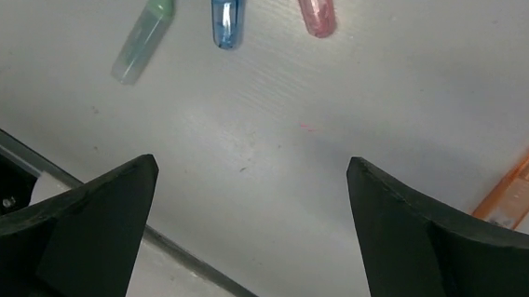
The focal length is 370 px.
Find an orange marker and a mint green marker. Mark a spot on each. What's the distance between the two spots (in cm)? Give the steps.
Orange marker: at (511, 199), depth ≈ 25.7 cm
Mint green marker: at (154, 22), depth ≈ 32.3 cm
Difference across the image ≈ 30.9 cm
Depth difference = 32.3 − 25.7 = 6.6 cm
Total distance = √(difference across the image² + depth difference²) = √(30.9² + 6.6²) = 31.6 cm
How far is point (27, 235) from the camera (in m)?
0.073
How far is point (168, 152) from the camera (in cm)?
34.9
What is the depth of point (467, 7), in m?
0.254
